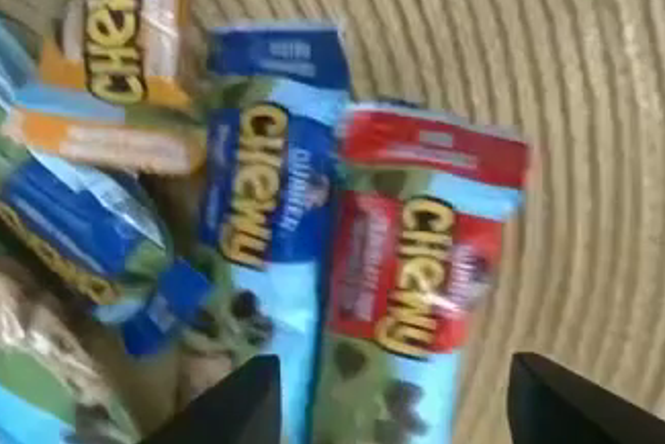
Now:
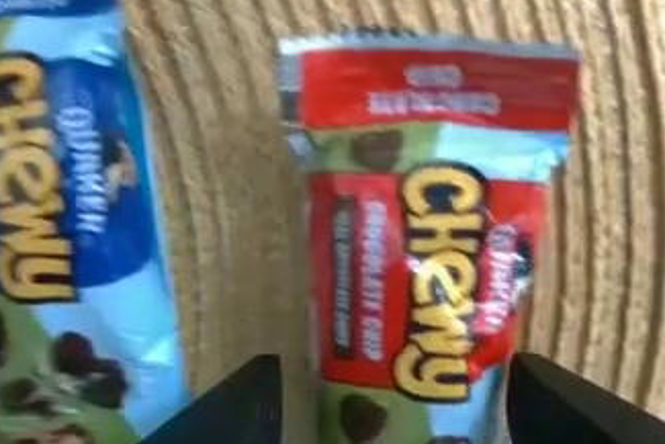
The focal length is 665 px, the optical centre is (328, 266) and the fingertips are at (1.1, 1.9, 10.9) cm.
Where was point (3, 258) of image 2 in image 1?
[226, 230]
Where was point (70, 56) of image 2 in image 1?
[308, 115]
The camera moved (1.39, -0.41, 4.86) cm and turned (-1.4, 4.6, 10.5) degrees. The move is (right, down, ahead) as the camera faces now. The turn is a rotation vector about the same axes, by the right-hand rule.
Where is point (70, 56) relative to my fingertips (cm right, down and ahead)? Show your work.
Match in image 1: (308, 115)
Lens distortion: small
Without the rotation = (308, 115) rotated by (1.4, -4.6, -10.5) degrees = (225, 108)
Disparity in x = 225 − 70 = 155 px
Pixels from centre = 225 − 328 = -103 px
Depth = (focal length × move right − pixels from centre × move ahead) ÷ disparity = (665 × 1.39 − (-103) × 4.86) ÷ 155 = (924.35 − (-500.58)) ÷ 155 = 1424.93 ÷ 155 = 9.2 cm
Right of the camera = (x − centre x) × depth ÷ focal length = (70 − 328) × 9.2 ÷ 665 = -3.6 cm
Down from the camera = (y − centre y) × depth ÷ focal length = (56 − 266) × 9.2 ÷ 665 = -2.9 cm
Offset = (right, down, depth) − fingertips = (-3.6, -2.9, 9.2) − (1.1, 1.9, 10.9) = (-4.7, -4.8, -1.7) cm
Between the fingers? no
